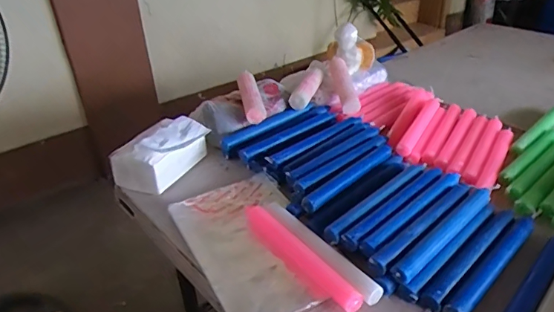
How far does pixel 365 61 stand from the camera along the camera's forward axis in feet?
3.005

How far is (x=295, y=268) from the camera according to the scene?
52.3 centimetres

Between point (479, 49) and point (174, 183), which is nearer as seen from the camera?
point (174, 183)

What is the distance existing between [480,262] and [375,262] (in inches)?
4.87

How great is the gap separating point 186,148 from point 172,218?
0.419 ft

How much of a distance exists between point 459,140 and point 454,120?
0.071 metres

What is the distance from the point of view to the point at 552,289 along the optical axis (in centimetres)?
47.0

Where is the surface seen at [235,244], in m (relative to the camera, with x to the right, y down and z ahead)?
(-0.054, 0.114, 0.574)

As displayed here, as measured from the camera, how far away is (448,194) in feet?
1.893

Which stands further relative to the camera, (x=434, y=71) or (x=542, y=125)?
(x=434, y=71)

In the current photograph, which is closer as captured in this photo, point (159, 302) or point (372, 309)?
point (372, 309)

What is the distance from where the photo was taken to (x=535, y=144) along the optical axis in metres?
0.716

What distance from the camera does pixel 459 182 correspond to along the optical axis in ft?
1.995

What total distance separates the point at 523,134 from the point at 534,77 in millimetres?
317

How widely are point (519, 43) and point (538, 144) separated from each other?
0.561 metres

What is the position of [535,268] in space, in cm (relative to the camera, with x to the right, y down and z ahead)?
(29.0, 12.6, 49.6)

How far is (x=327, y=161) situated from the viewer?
2.170 feet

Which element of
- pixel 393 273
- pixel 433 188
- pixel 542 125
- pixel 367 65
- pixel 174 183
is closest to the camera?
pixel 393 273

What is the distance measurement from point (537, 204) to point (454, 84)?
445 millimetres

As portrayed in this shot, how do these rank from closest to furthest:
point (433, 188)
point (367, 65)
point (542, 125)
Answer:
point (433, 188), point (542, 125), point (367, 65)

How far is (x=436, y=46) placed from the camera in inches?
45.51

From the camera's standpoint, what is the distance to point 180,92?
2.156 m

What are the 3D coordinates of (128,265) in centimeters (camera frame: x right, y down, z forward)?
(-55.0, 40.7, 164.2)
